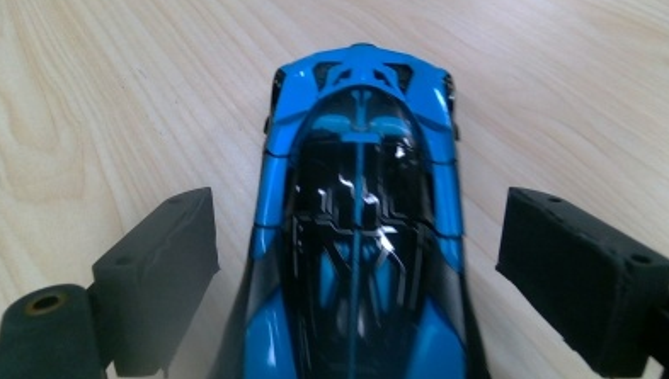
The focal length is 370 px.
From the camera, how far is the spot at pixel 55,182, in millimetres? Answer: 147
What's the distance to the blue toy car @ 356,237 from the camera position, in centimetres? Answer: 10.3
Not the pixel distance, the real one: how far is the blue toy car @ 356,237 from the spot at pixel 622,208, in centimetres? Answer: 10.2
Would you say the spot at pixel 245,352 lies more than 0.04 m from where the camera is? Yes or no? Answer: yes
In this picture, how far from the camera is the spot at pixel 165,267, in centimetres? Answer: 7.1
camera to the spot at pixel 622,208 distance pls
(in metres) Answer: 0.134
